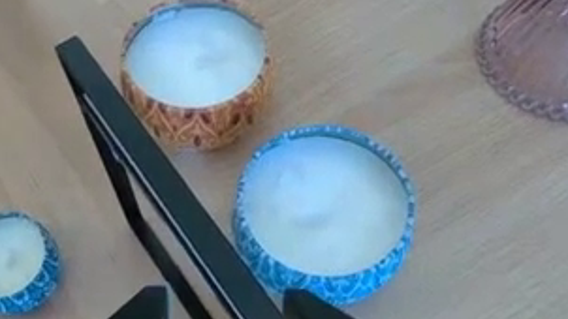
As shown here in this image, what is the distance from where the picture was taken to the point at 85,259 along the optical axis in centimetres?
38.3

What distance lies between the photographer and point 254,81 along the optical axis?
0.24 metres

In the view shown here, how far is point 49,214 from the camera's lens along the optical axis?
0.40m

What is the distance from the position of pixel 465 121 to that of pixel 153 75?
131 mm

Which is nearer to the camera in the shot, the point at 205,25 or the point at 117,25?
the point at 205,25

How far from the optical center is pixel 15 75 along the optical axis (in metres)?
0.45

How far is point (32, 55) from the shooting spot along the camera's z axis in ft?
1.52

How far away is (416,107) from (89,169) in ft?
0.79

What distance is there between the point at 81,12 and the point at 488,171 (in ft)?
1.17

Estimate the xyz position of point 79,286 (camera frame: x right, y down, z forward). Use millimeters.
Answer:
(-131, 81, 374)

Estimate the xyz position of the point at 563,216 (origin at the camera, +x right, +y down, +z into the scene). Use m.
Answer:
(0.104, 0.023, 0.253)

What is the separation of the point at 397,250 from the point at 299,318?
4.66 inches

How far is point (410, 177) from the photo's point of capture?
258 millimetres

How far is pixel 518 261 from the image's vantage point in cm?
24.2

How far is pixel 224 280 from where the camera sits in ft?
0.65

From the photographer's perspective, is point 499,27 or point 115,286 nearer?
point 499,27

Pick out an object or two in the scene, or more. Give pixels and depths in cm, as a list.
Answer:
- orange tin (192, 68): 24.6 cm
- blue tin (324, 205): 21.9 cm

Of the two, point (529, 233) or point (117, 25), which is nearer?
point (529, 233)
